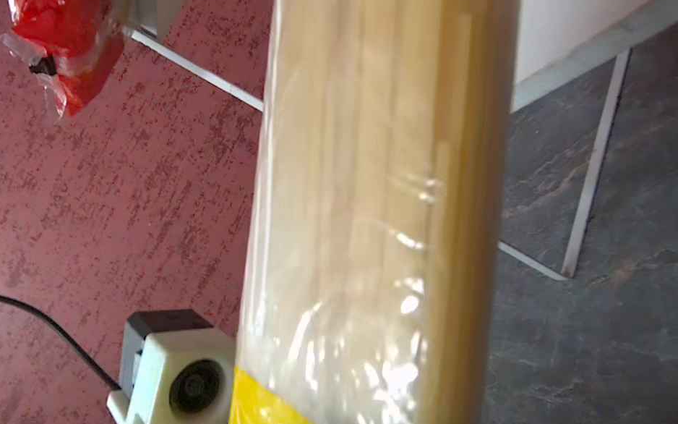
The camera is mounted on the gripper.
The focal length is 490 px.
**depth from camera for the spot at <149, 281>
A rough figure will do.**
Approx. 67 cm

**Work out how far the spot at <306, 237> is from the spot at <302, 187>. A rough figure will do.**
Approx. 1 cm

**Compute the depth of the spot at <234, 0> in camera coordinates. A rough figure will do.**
Approx. 72 cm

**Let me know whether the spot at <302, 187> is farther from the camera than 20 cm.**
Nope

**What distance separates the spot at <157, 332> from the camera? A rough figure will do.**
Approx. 17 cm

